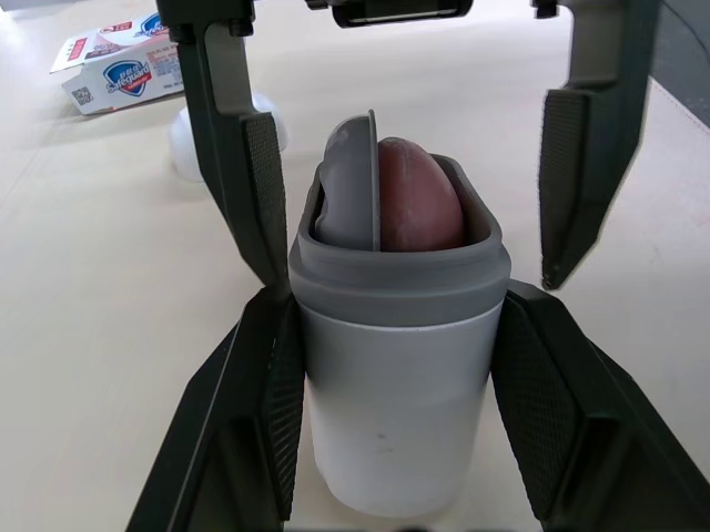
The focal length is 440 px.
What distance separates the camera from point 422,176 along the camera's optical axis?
0.280 feet

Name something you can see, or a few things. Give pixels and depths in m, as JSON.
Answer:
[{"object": "soap case", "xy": [395, 443], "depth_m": 0.088}, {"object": "lid", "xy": [352, 183], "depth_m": 0.082}]

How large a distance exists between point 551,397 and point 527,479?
0.021 metres

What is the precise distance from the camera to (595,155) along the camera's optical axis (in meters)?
0.091

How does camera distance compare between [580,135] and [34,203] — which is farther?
[34,203]

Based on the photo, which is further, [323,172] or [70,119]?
[70,119]

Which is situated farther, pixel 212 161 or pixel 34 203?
pixel 34 203

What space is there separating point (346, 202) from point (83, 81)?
1.011 feet

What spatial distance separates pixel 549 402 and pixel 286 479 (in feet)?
0.144

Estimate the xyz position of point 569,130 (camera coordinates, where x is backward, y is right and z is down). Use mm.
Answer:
(-95, 46, -30)

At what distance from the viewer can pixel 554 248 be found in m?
0.094

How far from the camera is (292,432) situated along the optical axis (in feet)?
0.251

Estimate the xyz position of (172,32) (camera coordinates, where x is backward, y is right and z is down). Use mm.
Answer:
(-87, -38, -47)

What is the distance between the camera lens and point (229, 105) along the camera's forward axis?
93 millimetres

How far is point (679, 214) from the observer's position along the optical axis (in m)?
0.184

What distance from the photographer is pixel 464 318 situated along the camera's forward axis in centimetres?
7.4

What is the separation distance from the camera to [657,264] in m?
0.167

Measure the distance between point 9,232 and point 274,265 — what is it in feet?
0.748
